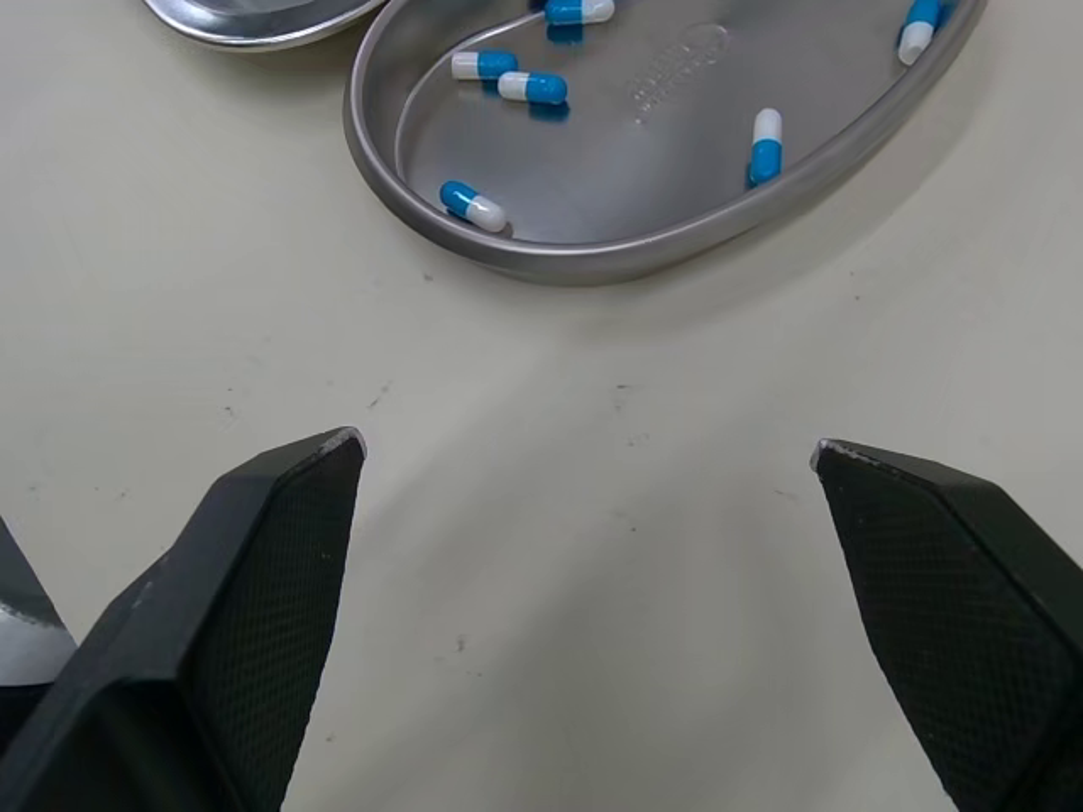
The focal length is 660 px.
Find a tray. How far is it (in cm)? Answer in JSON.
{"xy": [618, 185], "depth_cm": 17.7}
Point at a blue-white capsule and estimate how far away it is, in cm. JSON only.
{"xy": [461, 198], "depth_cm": 17.2}
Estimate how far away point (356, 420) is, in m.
0.166
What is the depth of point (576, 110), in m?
0.186
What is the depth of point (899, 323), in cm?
15.3
